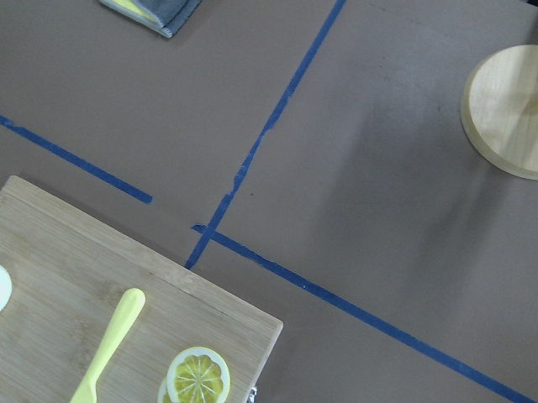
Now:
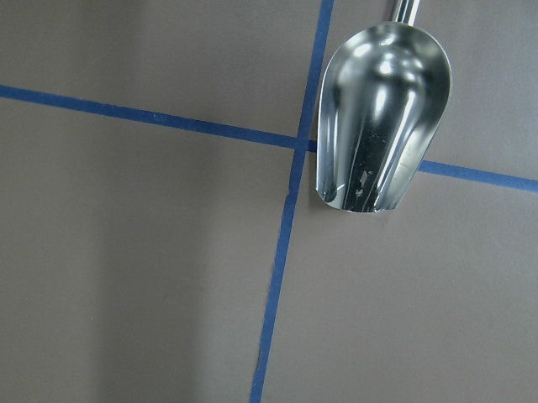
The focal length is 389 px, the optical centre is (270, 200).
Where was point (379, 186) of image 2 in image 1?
out of view
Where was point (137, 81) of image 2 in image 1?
[453, 331]
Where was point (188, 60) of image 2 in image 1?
[502, 326]
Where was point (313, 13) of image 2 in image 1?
out of view
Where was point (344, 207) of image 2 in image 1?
out of view
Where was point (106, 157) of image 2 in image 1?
[408, 388]
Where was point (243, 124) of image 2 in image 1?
out of view
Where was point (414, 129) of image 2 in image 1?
out of view
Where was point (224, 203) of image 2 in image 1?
out of view
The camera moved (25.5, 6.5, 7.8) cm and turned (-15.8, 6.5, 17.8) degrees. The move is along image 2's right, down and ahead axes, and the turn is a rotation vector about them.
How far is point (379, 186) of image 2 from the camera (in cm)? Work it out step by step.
Same point in image 1: out of view, so can't triangulate
Estimated depth ≈ 31.4 cm
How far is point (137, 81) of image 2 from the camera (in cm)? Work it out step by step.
Same point in image 1: (453, 331)
Lens distortion: small
Without the rotation = (453, 331) rotated by (15.8, -6.5, -17.8) degrees = (410, 167)
Parallax in x = 410 - 137 = 273 px
Pixels from centre = 410 - 270 = 140 px
Depth = (focal length × move right - pixels from centre × move ahead) / parallax = (389 × 25.5 - 140 × 7.8) / 273 = (9919.5 - 1092) / 273 = 8827.5 / 273 = 32.3 cm
